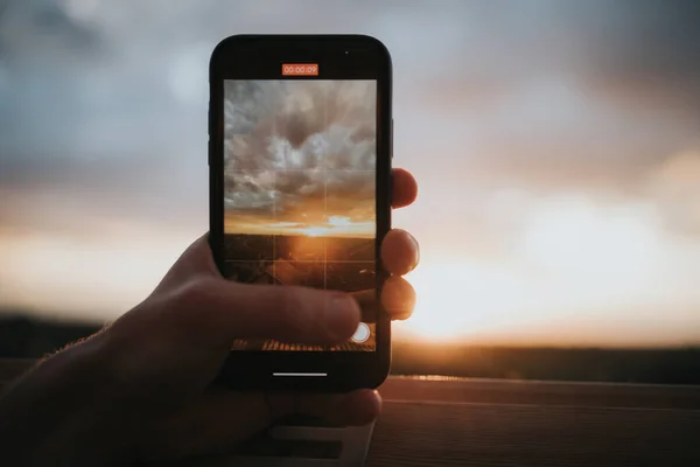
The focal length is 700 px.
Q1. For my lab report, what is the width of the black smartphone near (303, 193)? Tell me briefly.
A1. 7.4cm, roughly.

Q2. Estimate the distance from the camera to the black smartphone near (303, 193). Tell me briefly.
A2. Roughly 29.4cm.

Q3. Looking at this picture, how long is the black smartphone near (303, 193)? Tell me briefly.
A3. close to 14.9cm

